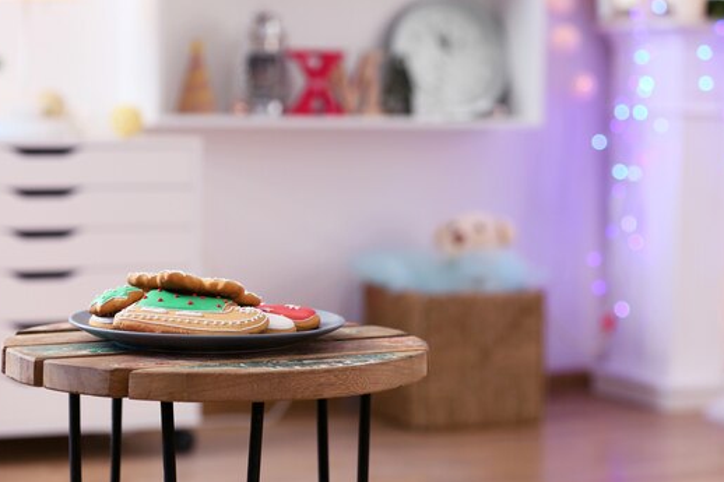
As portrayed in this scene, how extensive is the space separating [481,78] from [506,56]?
0.34 ft

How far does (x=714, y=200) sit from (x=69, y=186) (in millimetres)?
1790

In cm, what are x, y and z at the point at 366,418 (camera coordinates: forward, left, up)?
(178, -1, -22)

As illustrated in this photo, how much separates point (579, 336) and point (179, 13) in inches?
59.4

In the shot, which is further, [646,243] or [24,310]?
[646,243]

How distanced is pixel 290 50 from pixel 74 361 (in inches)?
86.2

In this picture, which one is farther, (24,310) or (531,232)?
(531,232)

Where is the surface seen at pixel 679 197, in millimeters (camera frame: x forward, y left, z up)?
(3909, -865, 118)

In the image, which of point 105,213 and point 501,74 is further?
point 501,74

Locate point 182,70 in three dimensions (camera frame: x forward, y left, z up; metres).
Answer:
(3.66, 0.46, 0.43)

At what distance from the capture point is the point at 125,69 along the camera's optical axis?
3.64 meters

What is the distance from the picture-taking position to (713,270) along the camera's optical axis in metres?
3.97

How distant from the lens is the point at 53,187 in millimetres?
3199

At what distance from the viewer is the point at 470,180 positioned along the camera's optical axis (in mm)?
4047

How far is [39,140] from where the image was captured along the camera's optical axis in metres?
3.17

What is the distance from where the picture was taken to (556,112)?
13.6ft

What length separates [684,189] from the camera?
3.91m

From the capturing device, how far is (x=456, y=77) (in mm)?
3883

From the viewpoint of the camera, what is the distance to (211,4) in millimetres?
3688

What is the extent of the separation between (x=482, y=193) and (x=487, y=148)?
0.42ft

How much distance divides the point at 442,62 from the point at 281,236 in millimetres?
640
